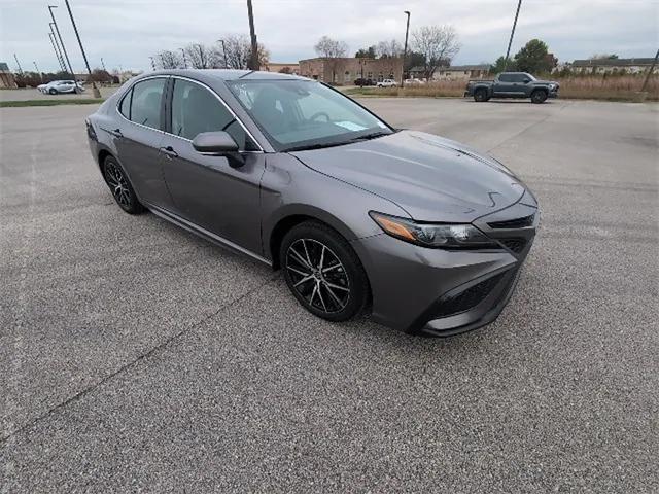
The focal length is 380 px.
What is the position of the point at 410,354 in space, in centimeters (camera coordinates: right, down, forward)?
(50, 66, 235)

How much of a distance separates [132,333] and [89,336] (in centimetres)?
28

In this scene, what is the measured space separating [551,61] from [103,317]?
82.1 metres

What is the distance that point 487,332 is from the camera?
2518 millimetres

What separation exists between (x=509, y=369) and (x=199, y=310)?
82.7 inches

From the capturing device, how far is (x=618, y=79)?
27078mm

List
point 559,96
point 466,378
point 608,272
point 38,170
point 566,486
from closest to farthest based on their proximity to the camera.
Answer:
point 566,486
point 466,378
point 608,272
point 38,170
point 559,96

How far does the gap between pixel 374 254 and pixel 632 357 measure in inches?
69.3

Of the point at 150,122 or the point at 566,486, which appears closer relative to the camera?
the point at 566,486

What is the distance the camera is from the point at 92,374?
2.19 metres

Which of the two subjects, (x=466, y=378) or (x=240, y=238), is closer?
(x=466, y=378)

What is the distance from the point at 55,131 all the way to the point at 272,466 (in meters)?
14.1

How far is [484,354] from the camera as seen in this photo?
2346mm

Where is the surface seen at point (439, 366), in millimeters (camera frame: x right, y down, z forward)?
(651, 713, 2256)

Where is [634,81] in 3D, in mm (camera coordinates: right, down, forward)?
(21092, -11417, 26234)

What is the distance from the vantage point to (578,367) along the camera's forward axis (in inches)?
88.8

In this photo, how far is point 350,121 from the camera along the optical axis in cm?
327

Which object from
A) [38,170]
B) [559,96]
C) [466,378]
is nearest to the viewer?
[466,378]

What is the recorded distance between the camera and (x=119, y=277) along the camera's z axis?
3195mm

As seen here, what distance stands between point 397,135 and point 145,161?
7.56ft

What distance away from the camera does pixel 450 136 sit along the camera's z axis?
10.1m

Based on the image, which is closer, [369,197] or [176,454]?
[176,454]

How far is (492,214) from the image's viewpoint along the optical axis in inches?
84.0
